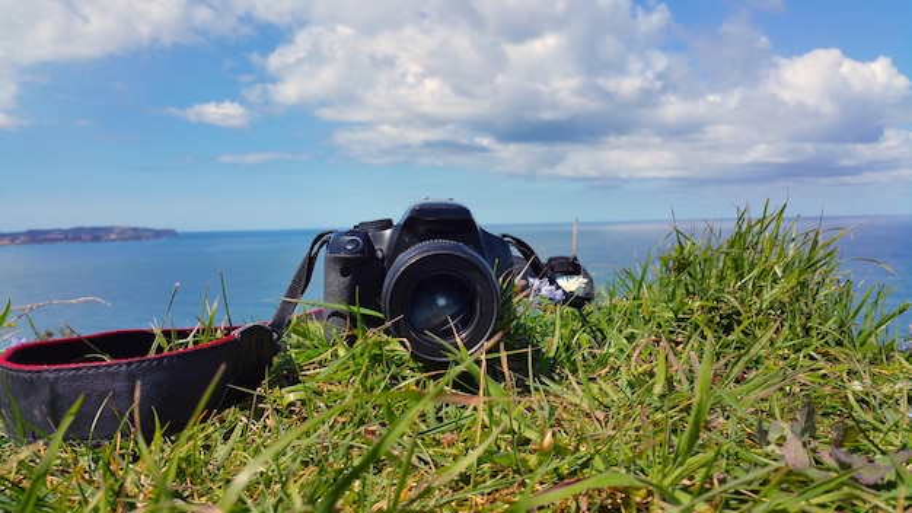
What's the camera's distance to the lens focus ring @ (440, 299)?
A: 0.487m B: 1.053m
A
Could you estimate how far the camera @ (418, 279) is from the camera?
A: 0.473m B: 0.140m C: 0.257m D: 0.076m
A
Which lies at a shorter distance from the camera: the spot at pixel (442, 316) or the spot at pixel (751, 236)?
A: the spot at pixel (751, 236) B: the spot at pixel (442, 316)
B
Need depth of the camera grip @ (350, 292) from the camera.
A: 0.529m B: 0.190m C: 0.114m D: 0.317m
A
